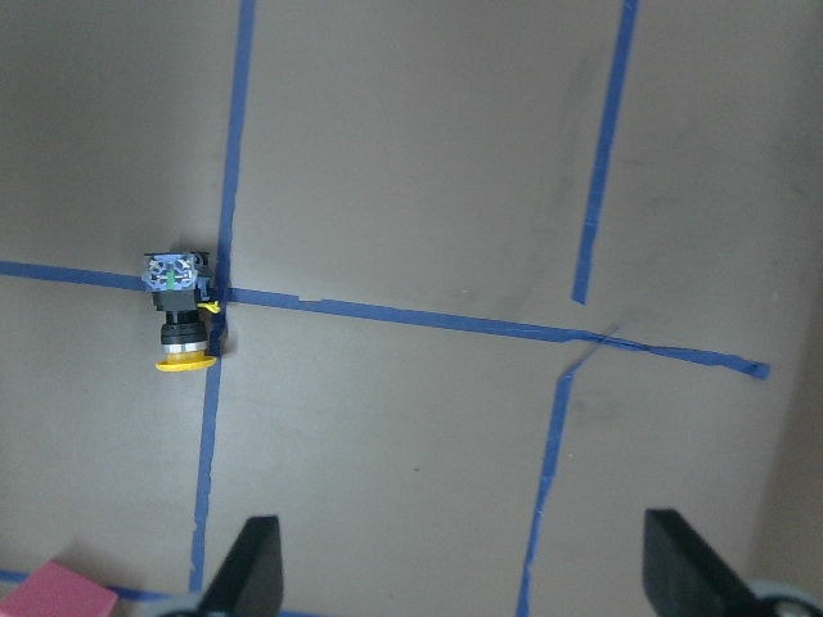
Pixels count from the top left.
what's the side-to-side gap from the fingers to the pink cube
269 millimetres left.

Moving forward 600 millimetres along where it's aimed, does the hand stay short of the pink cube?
No.

